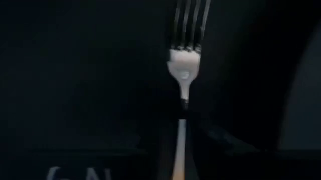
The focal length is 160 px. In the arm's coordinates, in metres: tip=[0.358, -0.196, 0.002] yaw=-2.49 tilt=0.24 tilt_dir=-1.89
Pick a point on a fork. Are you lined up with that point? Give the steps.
Fork: pixel (186, 55)
Where the gripper would land: (175, 117)
Gap right in the picture ~ 0.008 m
Gap up in the picture ~ 0.043 m
Picture right, in the arm's axes = (cos(yaw), sin(yaw)) = (cos(-2.49), sin(-2.49)) = (-0.795, -0.606)
Picture up, in the arm's axes = (-sin(yaw), cos(yaw)) = (0.606, -0.795)
Move = gap right * picture right + gap up * picture up = 0.008 * (-0.795, -0.606) + 0.043 * (0.606, -0.795) = (0.020, -0.039) m
Target = tip + move = (0.358, -0.196) + (0.020, -0.039) = (0.378, -0.235) m
Length of the move = sqrt(0.020**2 + (-0.039)**2) = 0.044 m
Lined up (within 0.02 m)? 0.044 >= 0.02, so no
